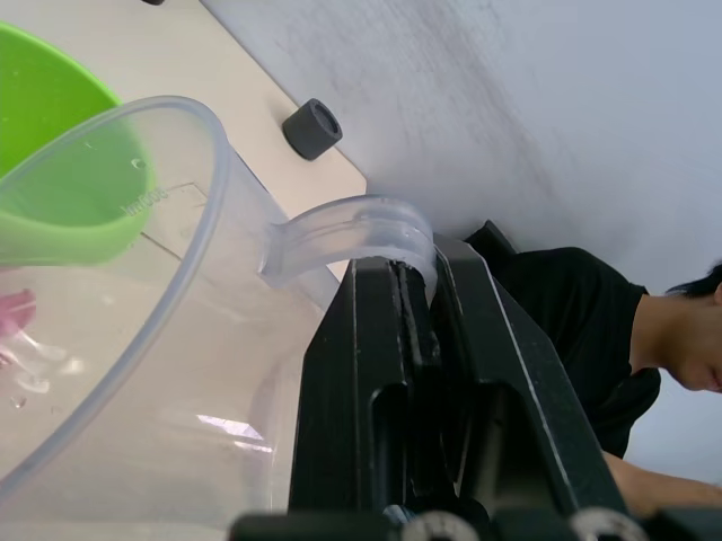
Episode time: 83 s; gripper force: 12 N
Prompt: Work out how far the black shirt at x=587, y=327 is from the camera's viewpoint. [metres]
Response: Approximately 0.755m

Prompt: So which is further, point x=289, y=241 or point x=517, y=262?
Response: Point x=517, y=262

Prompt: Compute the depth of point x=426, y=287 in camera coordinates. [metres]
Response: Approximately 0.073m

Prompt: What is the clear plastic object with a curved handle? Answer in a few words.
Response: A measuring cup

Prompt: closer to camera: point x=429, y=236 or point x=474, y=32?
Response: Point x=429, y=236

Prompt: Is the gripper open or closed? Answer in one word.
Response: Closed

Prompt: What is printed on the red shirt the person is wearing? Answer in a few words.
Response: The shirt is black, not red.

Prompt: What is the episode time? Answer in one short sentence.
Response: The episode time is 83 seconds.

